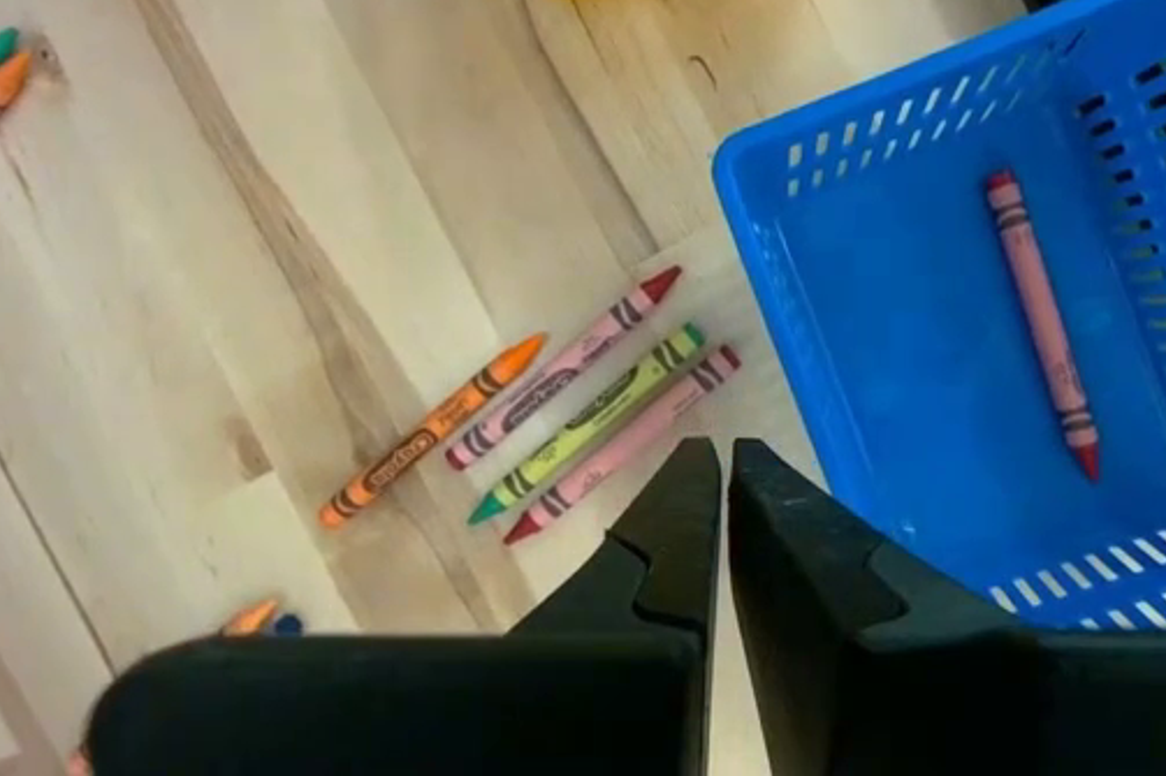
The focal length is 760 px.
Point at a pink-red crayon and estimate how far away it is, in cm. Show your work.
Position in the image: (1004, 198)
Edge pixels: (996, 172), (1096, 481)
Size in pixels = √((1096 − 996)² + (481 − 172)²) = 325 px
Physical size ≈ 9.3 cm
Distance = focal length × physical size ÷ size in pixels = 760 × 9.3 ÷ 325 = 21.7 cm
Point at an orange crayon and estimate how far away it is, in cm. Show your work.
Position in the image: (464, 404)
Edge pixels: (321, 523), (544, 337)
Size in pixels = √((544 − 321)² + (523 − 337)²) = 290 px
Physical size ≈ 9.5 cm
Distance = focal length × physical size ÷ size in pixels = 760 × 9.5 ÷ 290 = 24.9 cm
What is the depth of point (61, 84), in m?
0.244
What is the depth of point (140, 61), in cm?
24.1
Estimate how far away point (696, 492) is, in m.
0.087
